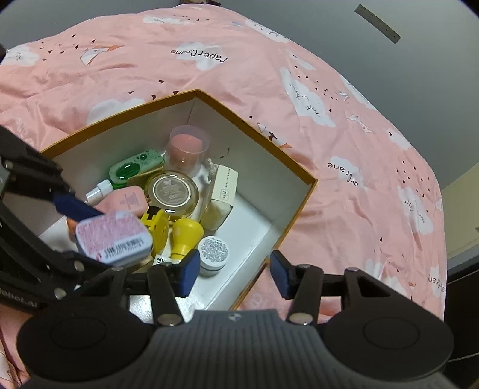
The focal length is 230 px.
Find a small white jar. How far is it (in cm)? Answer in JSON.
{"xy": [213, 250], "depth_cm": 25.3}
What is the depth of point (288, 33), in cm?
151.5
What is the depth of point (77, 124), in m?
0.306
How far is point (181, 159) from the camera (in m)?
0.299
